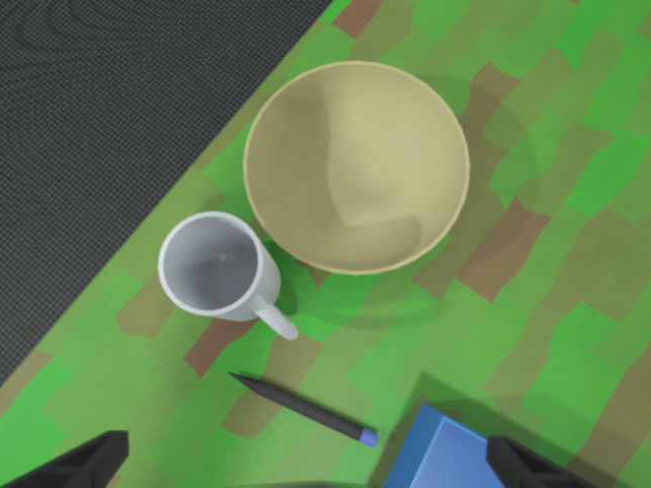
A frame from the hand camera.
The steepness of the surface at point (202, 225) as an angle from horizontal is 90°.
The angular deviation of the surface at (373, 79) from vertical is 26°.
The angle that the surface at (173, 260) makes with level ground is 90°.
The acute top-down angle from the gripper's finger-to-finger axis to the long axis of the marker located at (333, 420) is 23°.
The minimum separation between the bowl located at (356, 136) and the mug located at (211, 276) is 0.9 cm.
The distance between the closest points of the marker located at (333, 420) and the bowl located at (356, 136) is 10.7 cm.
